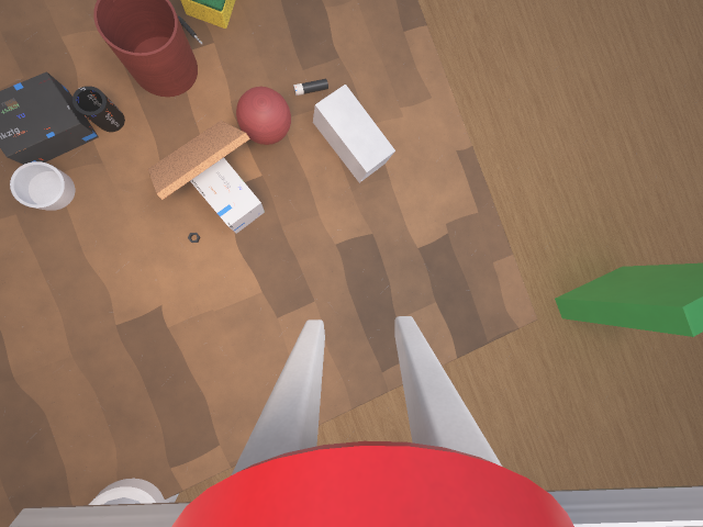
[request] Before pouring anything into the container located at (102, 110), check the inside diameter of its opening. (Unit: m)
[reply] 0.027
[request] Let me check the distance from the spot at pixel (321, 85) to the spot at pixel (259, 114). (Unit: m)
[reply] 0.126
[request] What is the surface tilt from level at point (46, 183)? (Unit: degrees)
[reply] 0
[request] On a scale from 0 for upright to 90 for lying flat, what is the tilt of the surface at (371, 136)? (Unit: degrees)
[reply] 90
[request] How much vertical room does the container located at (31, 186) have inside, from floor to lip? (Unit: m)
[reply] 0.020
